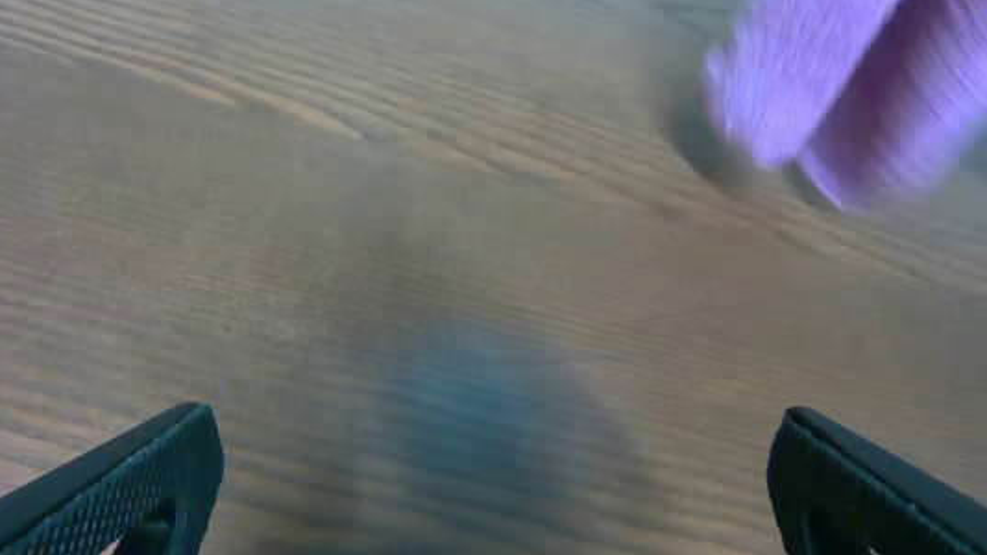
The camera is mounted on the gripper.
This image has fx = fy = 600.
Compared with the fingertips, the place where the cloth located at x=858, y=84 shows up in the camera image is higher.
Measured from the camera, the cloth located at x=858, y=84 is 12.3in away.
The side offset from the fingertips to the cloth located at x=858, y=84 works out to 7.6in right.
